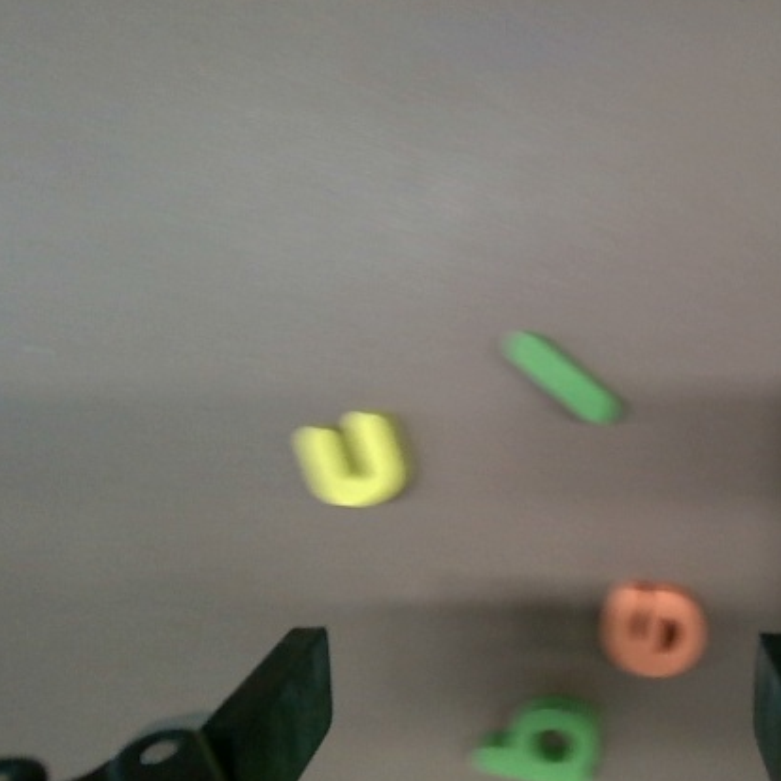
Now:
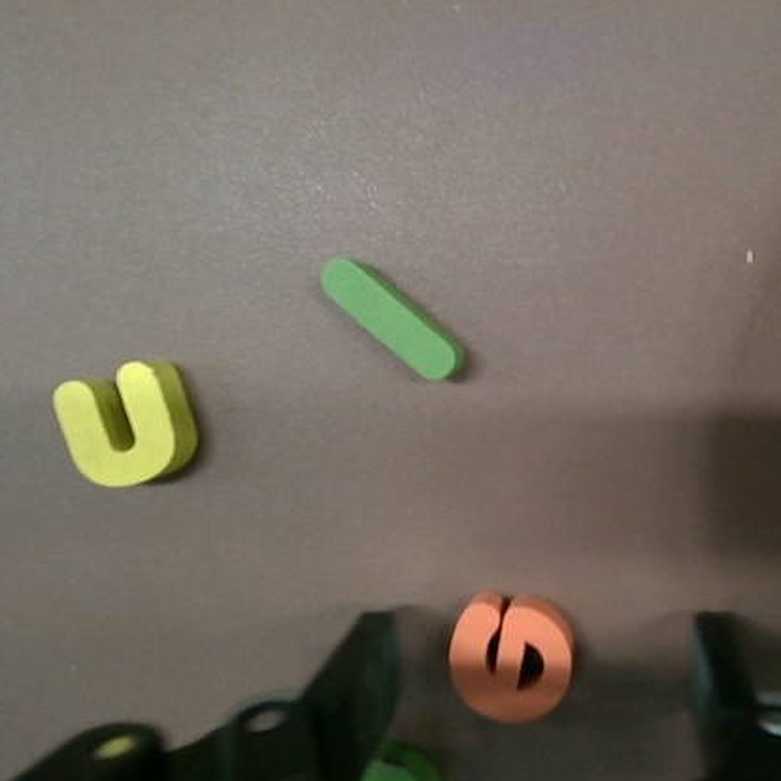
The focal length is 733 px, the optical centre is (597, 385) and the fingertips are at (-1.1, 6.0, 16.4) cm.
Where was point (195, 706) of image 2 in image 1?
[409, 670]
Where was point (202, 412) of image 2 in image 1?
[415, 450]
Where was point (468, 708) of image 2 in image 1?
[616, 667]
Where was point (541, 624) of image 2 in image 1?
[672, 603]
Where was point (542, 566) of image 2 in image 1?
[672, 560]
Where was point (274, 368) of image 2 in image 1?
[470, 416]
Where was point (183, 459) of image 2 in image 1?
[401, 485]
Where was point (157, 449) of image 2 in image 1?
[380, 478]
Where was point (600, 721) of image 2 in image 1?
[723, 673]
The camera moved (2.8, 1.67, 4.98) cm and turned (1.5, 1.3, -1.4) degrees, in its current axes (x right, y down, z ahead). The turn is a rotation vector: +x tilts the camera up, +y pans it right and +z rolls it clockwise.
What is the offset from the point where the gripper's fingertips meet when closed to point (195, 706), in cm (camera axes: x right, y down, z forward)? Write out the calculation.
Same point in image 1: (409, 670)
Lens distortion: small
Corrected for the turn = (409, 670) rotated by (-1.5, -1.3, 1.4) degrees = (382, 689)
Shift in x = 382 - 195 = 187 px
Pixels from centre = 382 - 597 = -215 px
Depth = (focal length * move right - pixels from centre * move ahead) / shift = (733 * 2.8 - (-215) * 4.98) / 187 = (2052.4 - (-1070.7)) / 187 = 3123.1 / 187 = 16.7 cm
Right of the camera ~ -9.3 cm
Down from the camera ~ 7.4 cm
Offset = (right, down, depth) - fingertips = (-9.3, 7.4, 16.7) - (-1.1, 6.0, 16.4) = (-8.2, 1.4, 0.3) cm
Between the fingers? no
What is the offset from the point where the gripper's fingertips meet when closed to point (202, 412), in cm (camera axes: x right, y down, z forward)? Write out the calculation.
Same point in image 1: (415, 450)
Lens distortion: small
Corrected for the turn = (415, 450) rotated by (-1.5, -1.3, 1.4) degrees = (395, 465)
Shift in x = 395 - 202 = 193 px
Pixels from centre = 395 - 597 = -202 px
Depth = (focal length * move right - pixels from centre * move ahead) / shift = (733 * 2.8 - (-202) * 4.98) / 193 = (2052.4 - (-1005.96)) / 193 = 3058.36 / 193 = 15.8 cm
Right of the camera = (x - centre x) * depth / focal length = (202 - 597) * 15.8 / 733 = -8.5 cm
Down from the camera = (y - centre y) * depth / focal length = (412 - 385) * 15.8 / 733 = 0.6 cm
Offset = (right, down, depth) - fingertips = (-8.5, 0.6, 15.8) - (-1.1, 6.0, 16.4) = (-7.4, -5.4, -0.6) cm
Between the fingers? no
